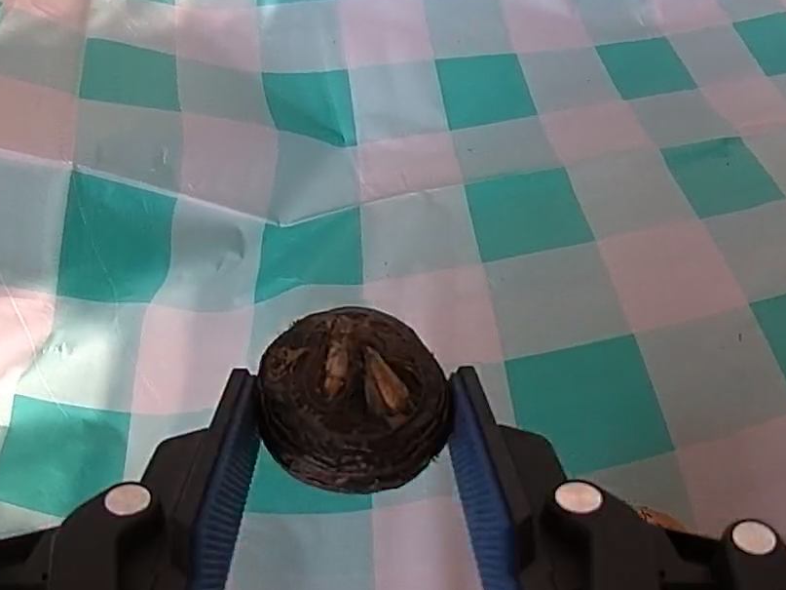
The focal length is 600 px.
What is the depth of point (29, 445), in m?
0.221
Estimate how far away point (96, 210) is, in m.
0.251
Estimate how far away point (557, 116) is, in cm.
34.5
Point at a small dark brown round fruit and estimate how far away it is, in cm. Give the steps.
Location: (355, 396)
Endpoints: (259, 400), (450, 400)
Apparent size = 450 - 259 = 191 px
Actual size ~ 3.6 cm
Distance from the camera = focal length * actual size / apparent size = 600 * 3.6 / 191 = 11.3 cm
